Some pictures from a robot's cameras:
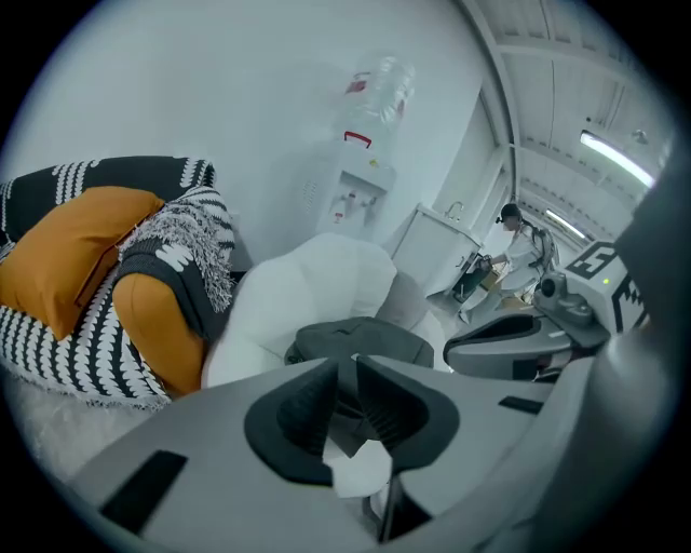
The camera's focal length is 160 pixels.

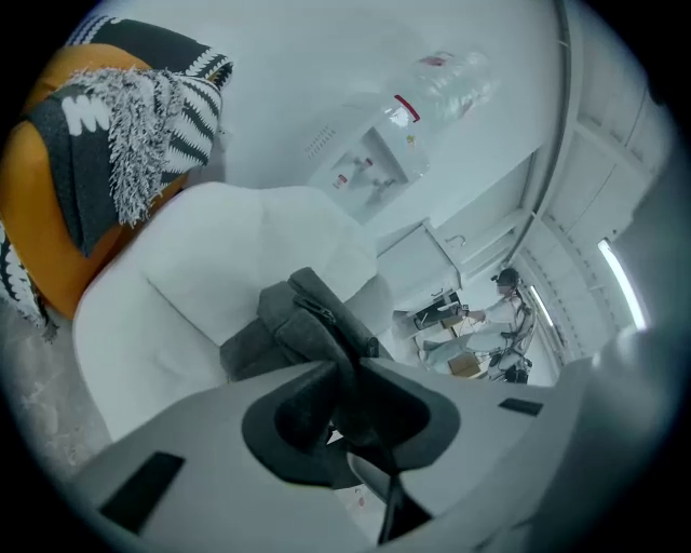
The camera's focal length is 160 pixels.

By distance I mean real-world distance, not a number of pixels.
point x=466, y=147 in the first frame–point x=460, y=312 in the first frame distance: 185.6 cm
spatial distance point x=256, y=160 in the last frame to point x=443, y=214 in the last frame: 130.1 cm
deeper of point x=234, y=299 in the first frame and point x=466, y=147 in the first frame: point x=466, y=147 in the first frame
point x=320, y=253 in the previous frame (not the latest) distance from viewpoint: 49.5 cm
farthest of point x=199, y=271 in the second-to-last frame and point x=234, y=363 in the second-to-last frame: point x=234, y=363 in the second-to-last frame
